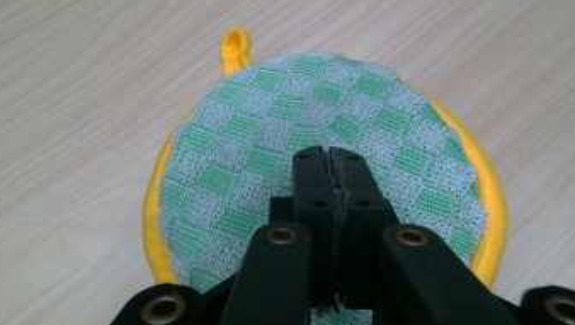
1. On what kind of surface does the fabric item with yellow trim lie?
On a light wood-grain surface.
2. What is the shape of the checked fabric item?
The checked fabric item is round.
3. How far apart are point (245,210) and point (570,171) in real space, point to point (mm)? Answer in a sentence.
I'd say 186 mm.
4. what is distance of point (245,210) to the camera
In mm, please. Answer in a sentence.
I'd say 126 mm.
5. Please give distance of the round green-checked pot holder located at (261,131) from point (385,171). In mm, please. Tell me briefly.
Best guess: 51 mm.
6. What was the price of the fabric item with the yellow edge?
The photo cannot show its price.
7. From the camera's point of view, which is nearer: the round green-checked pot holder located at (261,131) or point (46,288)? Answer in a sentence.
That's the round green-checked pot holder located at (261,131).
